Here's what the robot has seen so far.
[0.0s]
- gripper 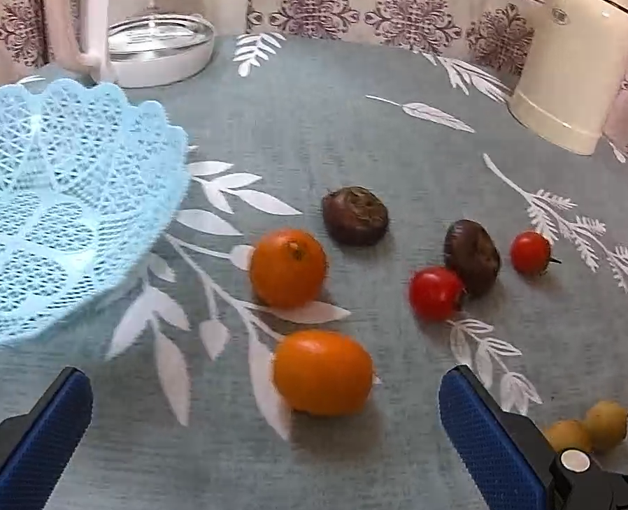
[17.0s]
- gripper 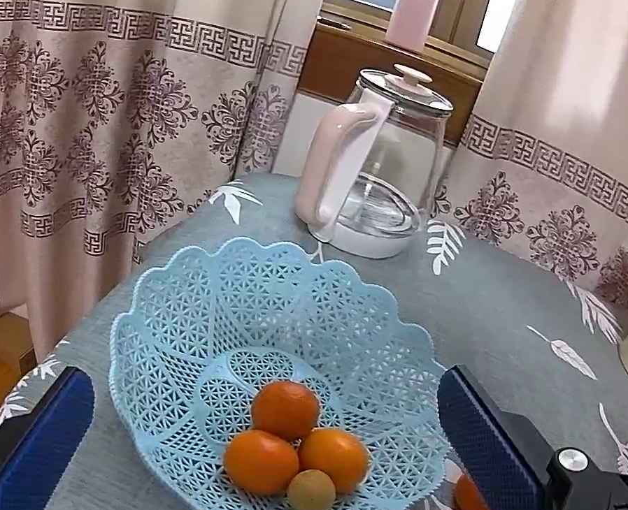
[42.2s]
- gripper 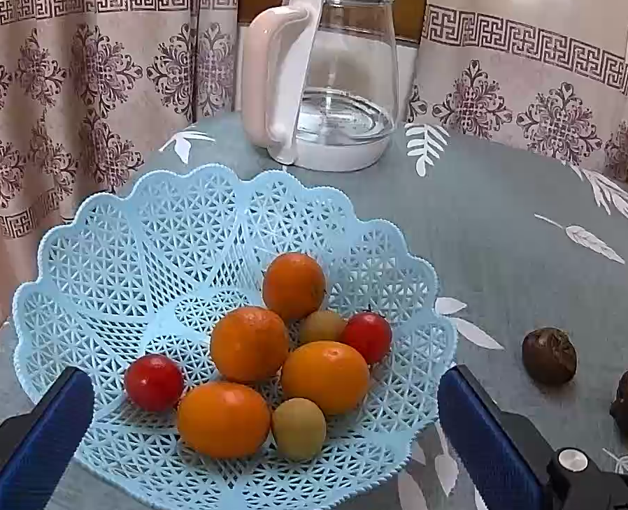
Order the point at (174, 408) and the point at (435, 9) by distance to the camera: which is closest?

Looks like the point at (174, 408).

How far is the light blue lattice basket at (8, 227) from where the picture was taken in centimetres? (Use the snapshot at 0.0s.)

Maybe 21.6 cm.

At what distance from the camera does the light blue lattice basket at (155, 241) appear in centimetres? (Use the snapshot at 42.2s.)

Estimated at 25.6 cm.

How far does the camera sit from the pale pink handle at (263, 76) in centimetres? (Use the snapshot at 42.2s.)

Roughly 33.7 cm.

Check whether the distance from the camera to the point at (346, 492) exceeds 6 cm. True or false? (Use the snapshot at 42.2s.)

true

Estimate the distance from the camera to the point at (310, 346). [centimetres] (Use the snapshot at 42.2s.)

Estimated at 20.9 cm.

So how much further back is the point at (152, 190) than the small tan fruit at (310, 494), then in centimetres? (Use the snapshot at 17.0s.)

About 49.5 cm.

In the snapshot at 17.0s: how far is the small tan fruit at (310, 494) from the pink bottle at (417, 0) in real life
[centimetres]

approx 66.1 cm

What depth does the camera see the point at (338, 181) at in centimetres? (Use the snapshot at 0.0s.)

Approximately 30.2 cm.

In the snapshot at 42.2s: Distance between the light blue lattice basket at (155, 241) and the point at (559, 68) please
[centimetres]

Straight line: 60.2 cm.

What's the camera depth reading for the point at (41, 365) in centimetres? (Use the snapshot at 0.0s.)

16.7 cm.

